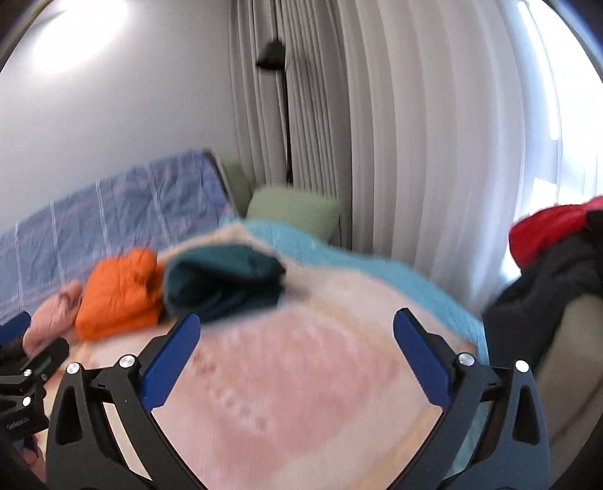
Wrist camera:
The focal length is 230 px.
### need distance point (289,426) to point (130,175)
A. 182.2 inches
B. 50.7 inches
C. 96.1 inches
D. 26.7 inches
B.

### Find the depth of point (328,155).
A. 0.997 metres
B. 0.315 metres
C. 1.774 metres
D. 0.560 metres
A.

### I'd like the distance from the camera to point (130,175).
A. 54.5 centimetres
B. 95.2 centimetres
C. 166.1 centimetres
B.

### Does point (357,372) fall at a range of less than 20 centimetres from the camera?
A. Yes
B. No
B.

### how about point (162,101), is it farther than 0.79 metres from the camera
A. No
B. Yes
B.

